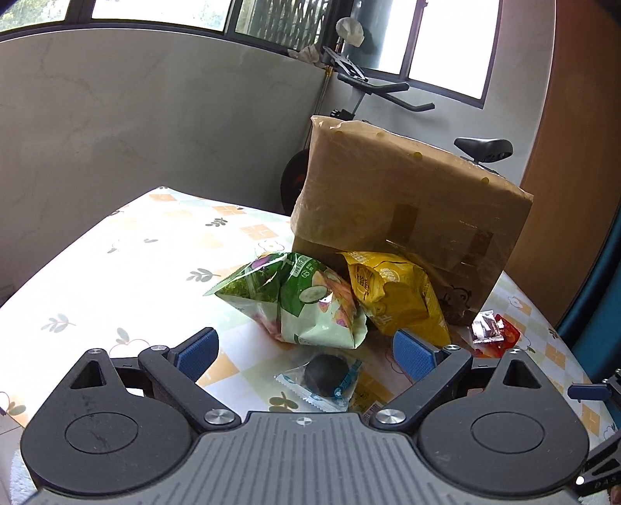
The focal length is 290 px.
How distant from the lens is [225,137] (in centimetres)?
121.8

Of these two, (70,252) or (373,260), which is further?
(70,252)

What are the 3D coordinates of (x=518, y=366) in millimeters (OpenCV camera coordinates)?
(72, 35, 75)

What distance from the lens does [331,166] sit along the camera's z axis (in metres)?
0.30

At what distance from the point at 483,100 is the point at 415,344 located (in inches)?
60.27

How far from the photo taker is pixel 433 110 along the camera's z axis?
3.918 feet

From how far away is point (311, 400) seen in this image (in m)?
0.24

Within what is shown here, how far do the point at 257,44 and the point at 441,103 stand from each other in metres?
0.96

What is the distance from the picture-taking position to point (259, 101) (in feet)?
4.10

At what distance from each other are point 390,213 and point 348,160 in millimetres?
77

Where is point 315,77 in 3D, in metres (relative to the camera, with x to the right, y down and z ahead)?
(0.045, -1.044, 1.420)

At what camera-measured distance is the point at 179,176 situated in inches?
44.92

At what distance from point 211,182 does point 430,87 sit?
1242mm

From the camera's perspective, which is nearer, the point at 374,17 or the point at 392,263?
the point at 392,263

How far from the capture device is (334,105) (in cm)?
150.1

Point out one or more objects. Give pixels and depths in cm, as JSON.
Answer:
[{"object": "green chip bag", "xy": [299, 299], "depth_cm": 27.3}, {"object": "yellow bag", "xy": [395, 295], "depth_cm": 24.8}, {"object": "flowered tablecloth", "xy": [116, 272], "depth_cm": 33.4}, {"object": "taped cardboard box", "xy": [411, 205], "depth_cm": 31.2}, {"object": "dark round snack", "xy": [326, 381], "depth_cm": 25.8}, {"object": "exercise bike", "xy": [388, 89], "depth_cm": 88.2}]

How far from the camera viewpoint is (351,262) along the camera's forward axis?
29.3 cm

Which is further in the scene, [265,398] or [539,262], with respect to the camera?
[539,262]
